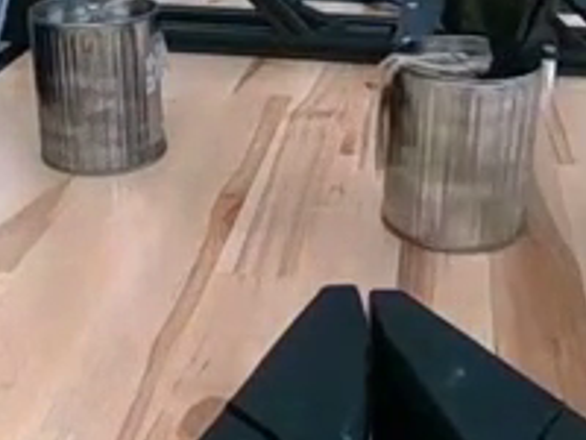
Operator: How much further from the lens than the spot at <268, 435> is the spot at <7, 60>?
(a) 118.8 centimetres
(b) 208.4 centimetres
(c) 67.8 centimetres
Robot: (c) 67.8 centimetres
Operator: Checking: how far is the spot at <197, 121> from my camera right now?
(a) 105.7 centimetres
(b) 23.0 centimetres
(c) 63.6 centimetres
(d) 38.3 centimetres
Robot: (c) 63.6 centimetres
Operator: Distance between the spot at <505, 148> and the spot at <74, 183> please
(a) 42.8 centimetres
(b) 24.5 centimetres
Robot: (b) 24.5 centimetres
Operator: How far would I have to move to get from the spot at <197, 121> to the spot at <7, 60> in a straight line?
(a) 11.5 centimetres
(b) 3.6 centimetres
(c) 20.7 centimetres
(d) 6.4 centimetres
Robot: (c) 20.7 centimetres
Operator: Which one is closer up, the spot at <89, 347> or the spot at <273, 242>?
(a) the spot at <89, 347>
(b) the spot at <273, 242>
Robot: (a) the spot at <89, 347>
Operator: The spot at <74, 183> vs the spot at <505, 148>: is the first one farther from the camera?
(a) Yes
(b) No
Robot: (a) Yes
Operator: Compute the norm of the vector from the spot at <268, 435> to the spot at <273, 242>.
(a) 42.0 centimetres
(b) 28.3 centimetres
Robot: (a) 42.0 centimetres
